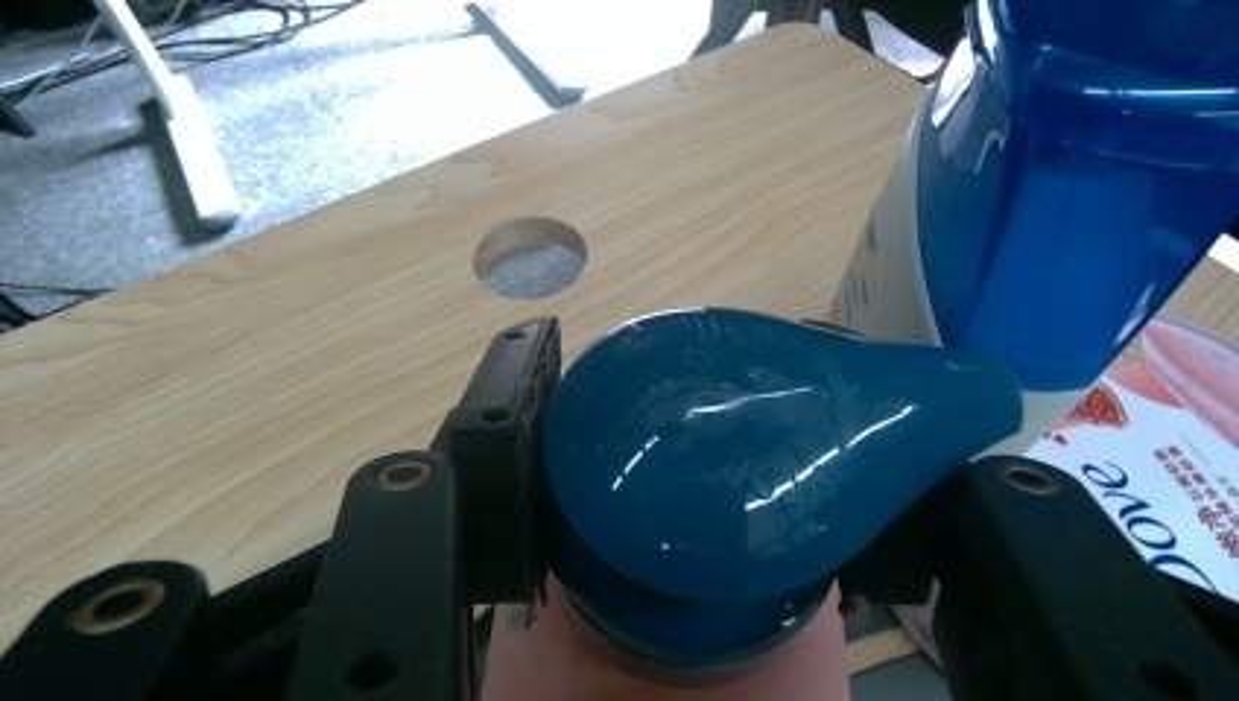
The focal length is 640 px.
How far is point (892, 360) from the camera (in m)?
0.08
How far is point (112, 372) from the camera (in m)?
0.25
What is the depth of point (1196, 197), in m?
0.07
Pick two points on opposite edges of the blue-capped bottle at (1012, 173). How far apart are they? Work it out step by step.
Real span ≈ 4.1 cm
Edge pixels: (912, 125), (1193, 262)
Span in pixels = sqrt((1193 - 912)^2 + (262 - 125)^2) = 313 px
